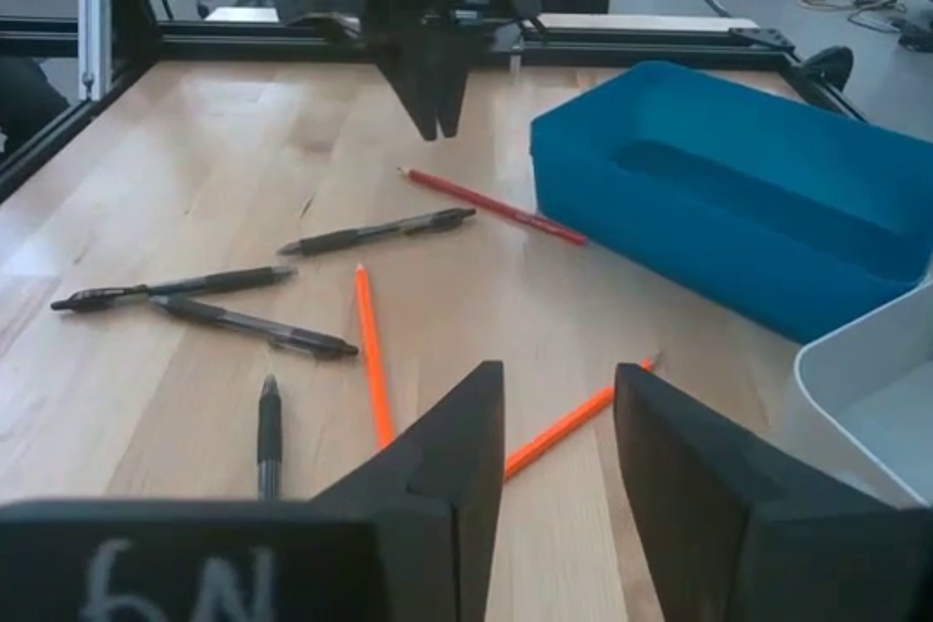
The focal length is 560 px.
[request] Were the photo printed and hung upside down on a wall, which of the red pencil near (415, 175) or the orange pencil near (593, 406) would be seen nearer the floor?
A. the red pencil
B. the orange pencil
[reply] A
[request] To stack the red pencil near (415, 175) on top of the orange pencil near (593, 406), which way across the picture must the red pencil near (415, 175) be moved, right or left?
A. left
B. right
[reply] B
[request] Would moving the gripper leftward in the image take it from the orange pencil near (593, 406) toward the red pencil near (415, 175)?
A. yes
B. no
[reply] A
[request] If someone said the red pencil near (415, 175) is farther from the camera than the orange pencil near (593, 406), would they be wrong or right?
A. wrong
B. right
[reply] B
